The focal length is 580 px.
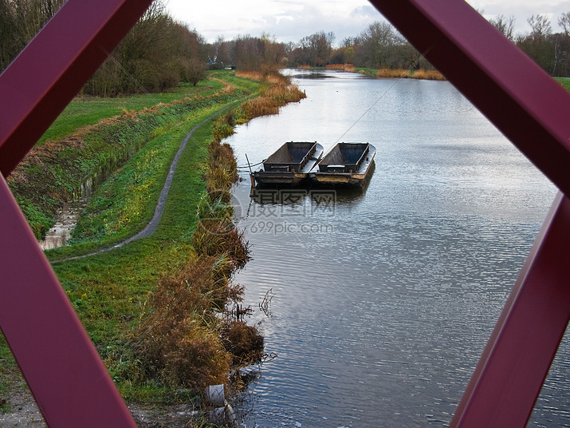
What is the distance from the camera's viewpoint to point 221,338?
7.78 meters

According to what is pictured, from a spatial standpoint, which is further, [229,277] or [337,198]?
[337,198]

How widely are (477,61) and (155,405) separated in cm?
580

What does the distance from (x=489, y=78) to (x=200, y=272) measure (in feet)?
28.0

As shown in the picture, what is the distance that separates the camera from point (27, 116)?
0.76 m

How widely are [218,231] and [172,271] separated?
2.57m

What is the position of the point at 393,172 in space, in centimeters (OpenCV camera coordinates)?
(357, -135, 1928)

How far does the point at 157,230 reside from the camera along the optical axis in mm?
11331

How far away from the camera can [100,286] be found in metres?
8.24

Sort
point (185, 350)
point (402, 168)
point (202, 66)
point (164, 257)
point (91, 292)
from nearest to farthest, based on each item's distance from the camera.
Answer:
1. point (185, 350)
2. point (91, 292)
3. point (164, 257)
4. point (402, 168)
5. point (202, 66)

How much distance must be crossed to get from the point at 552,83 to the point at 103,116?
907 inches

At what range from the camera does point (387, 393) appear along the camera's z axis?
709 centimetres

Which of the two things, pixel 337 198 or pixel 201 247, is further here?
pixel 337 198

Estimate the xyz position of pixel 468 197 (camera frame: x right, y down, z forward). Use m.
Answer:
(4.98, -0.44, 15.97)

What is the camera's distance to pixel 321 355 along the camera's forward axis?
25.8 feet

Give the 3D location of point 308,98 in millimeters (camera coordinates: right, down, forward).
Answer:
(1809, -8762, 44221)

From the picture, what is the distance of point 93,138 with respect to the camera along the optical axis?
63.6 feet

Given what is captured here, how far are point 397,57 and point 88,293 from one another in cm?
3550

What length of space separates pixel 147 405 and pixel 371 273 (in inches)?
226

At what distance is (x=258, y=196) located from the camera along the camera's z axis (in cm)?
1675

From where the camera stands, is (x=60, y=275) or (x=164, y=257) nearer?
(x=60, y=275)

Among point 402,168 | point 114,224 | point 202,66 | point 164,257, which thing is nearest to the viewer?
point 164,257

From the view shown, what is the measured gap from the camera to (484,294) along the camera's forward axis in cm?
980
